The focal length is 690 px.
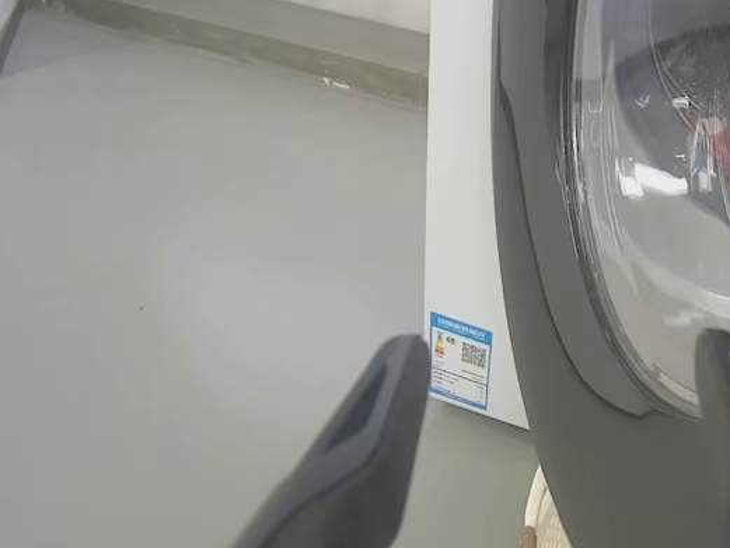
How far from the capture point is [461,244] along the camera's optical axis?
634mm

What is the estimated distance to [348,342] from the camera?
89.8 cm

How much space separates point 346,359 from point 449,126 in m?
0.386

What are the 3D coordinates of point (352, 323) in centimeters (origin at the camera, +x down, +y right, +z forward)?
(6.6, -1.3, 93.2)

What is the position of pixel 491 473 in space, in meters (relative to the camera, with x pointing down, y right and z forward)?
(0.212, 0.131, 0.711)

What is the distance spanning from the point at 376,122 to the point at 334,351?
702mm

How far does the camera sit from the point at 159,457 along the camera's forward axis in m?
0.765

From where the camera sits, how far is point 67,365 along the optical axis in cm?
89.4

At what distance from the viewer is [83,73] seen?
5.583ft

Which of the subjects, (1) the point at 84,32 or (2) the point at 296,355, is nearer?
(2) the point at 296,355

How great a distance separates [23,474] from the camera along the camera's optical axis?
2.494 feet

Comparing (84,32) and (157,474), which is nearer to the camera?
(157,474)

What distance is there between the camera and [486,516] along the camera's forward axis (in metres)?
0.666

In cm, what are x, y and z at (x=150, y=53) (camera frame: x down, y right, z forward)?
(-51.7, -48.6, 180.4)

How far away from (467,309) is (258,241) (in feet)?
1.647

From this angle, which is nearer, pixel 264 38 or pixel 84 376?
pixel 84 376

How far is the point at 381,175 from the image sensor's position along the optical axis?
4.162ft

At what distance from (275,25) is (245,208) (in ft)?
2.020

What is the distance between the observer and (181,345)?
2.990 ft

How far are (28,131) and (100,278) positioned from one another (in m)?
0.543

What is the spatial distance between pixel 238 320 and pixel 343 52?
0.771m
